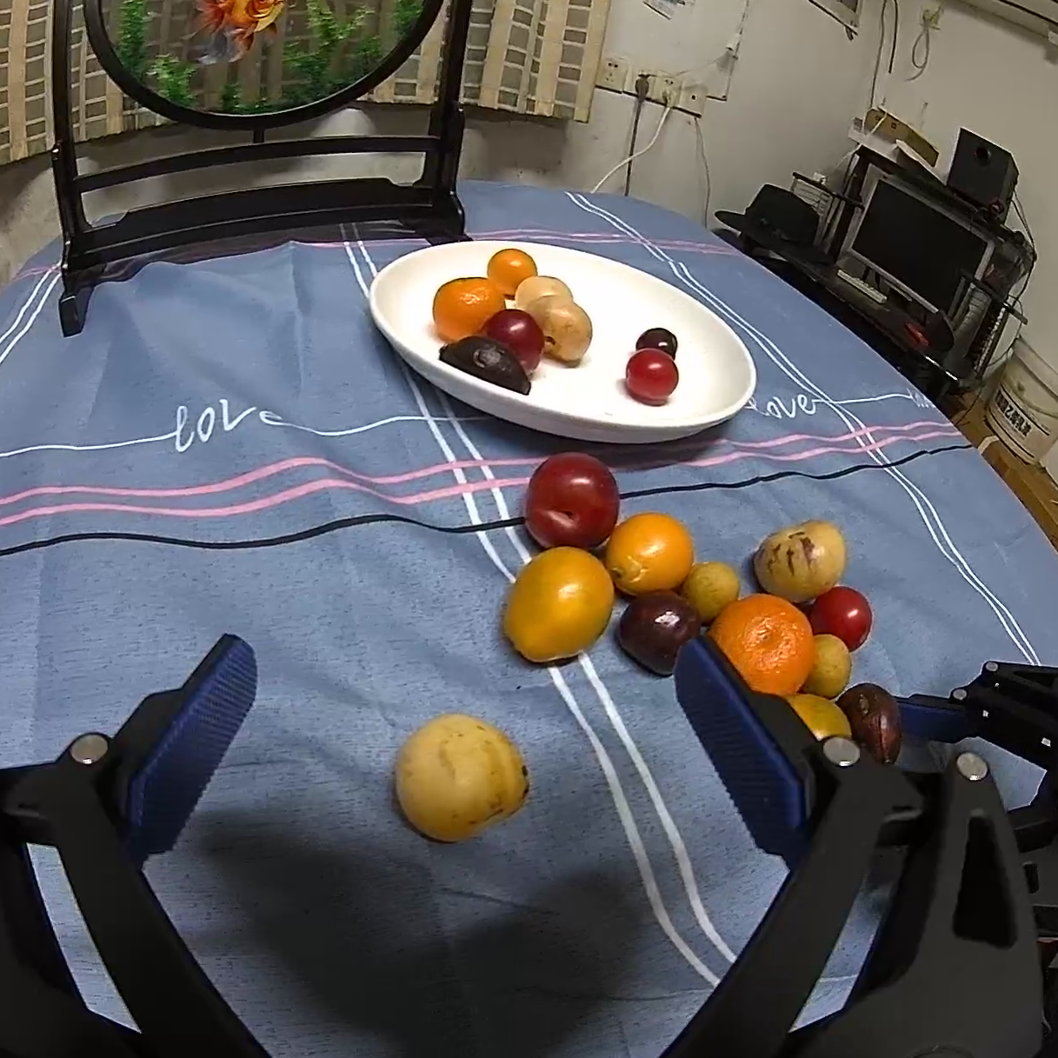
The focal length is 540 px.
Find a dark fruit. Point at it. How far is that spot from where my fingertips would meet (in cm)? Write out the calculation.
Where the fingertips would meet: at (462, 626), depth: about 13.1 cm
Dark fruit: at (489, 361), depth: about 25.0 cm
Ahead = object depth - fingertip depth = 25.0 - 13.1 = 11.9 cm
Right of the fingertips: about 1.3 cm
Down from the fingertips: about -9.5 cm
Total distance = sqrt(ahead^2 + right^2 + down^2) = sqrt(11.9^2 + 1.3^2 + (-9.5)^2) = 15.3 cm
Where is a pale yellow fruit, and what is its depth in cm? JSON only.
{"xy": [461, 777], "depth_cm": 12.5}
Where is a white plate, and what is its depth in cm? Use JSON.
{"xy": [716, 353], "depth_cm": 34.3}
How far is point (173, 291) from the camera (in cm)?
35.0
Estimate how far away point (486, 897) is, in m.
0.122
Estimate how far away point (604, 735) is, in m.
0.168
